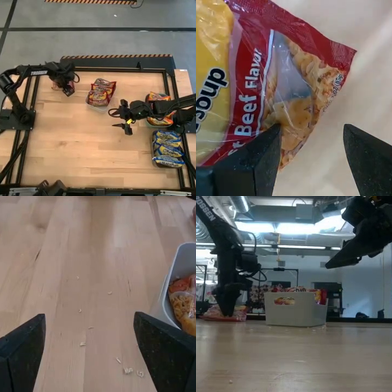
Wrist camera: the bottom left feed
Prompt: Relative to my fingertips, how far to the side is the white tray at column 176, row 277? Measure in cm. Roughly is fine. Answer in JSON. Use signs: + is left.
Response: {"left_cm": -14}

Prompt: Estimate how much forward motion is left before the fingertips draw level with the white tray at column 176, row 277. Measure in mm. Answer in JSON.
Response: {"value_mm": 160}

